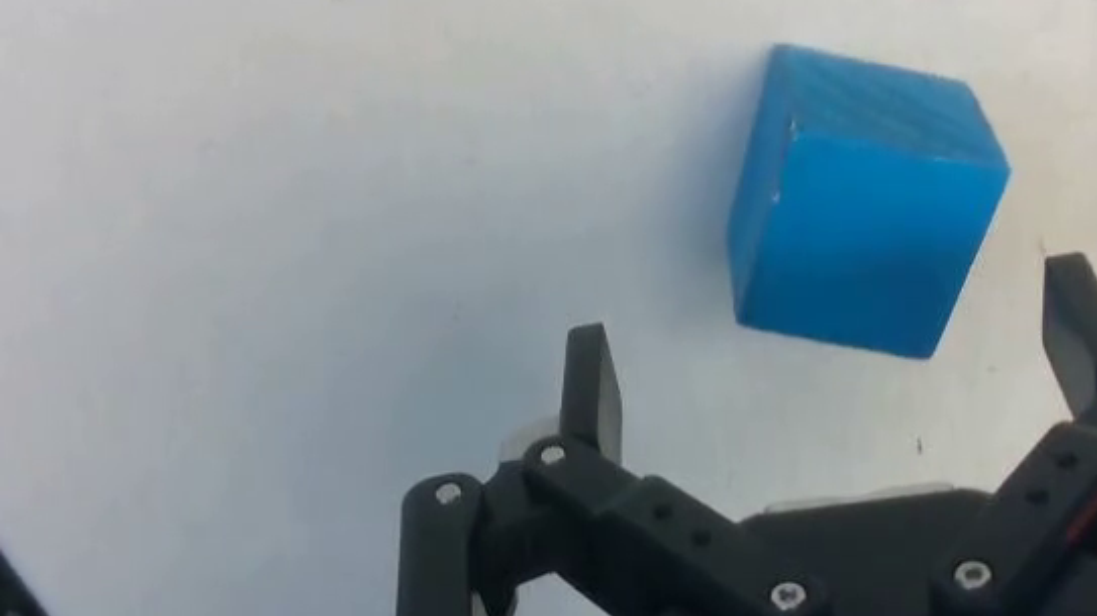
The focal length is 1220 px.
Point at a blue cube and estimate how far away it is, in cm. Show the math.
Position in the image: (867, 200)
Opposite edges: (834, 341), (900, 68)
Span in the image = √((900 - 834)² + (341 - 68)²) = 281 px
Real span ≈ 6.7 cm
Depth = focal length · real span / span in the image = 1220 · 6.7 / 281 = 29.1 cm
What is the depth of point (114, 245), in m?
0.330
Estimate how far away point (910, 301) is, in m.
0.284
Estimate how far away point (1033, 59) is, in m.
0.299
